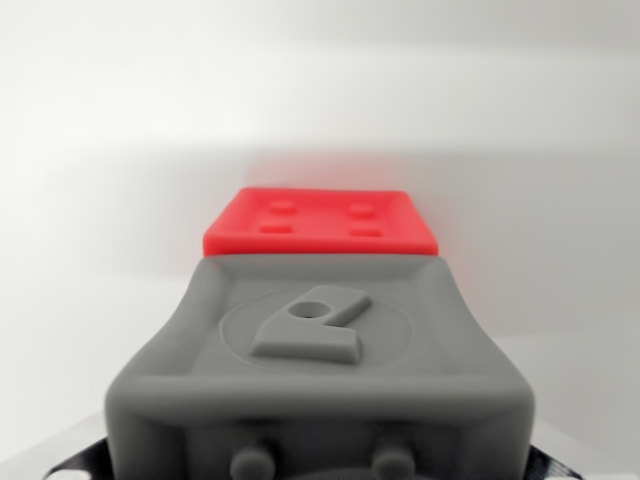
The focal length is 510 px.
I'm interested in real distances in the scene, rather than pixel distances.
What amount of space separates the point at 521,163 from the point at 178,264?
0.378ft

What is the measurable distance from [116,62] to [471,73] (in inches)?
4.14

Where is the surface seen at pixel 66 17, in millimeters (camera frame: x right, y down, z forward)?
(-75, -65, 147)

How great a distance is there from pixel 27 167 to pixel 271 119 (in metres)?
0.078

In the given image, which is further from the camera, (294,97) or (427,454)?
(294,97)

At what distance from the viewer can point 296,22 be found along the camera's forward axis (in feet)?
0.483

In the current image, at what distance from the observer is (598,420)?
0.186m

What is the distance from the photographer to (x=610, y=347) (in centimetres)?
17.8

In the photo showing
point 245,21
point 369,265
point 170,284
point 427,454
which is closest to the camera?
point 427,454

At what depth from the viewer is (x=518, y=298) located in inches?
6.78

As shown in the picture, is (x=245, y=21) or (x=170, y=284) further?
(x=170, y=284)

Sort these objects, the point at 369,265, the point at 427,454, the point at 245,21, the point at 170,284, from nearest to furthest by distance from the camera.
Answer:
the point at 427,454 < the point at 369,265 < the point at 245,21 < the point at 170,284

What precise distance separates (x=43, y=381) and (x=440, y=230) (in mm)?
148

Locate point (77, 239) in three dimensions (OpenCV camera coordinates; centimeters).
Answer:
(-8.2, -0.1, 16.6)

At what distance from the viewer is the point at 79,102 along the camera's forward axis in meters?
0.154

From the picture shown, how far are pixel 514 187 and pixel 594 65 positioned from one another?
0.041 m

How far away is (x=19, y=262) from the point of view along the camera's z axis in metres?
0.168

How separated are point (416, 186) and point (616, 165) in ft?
0.205

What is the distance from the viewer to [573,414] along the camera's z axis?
0.186 metres

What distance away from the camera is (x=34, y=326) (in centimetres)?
17.5

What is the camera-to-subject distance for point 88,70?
151 mm

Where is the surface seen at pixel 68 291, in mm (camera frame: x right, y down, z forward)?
(-87, 17, 171)

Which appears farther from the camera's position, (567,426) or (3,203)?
(567,426)
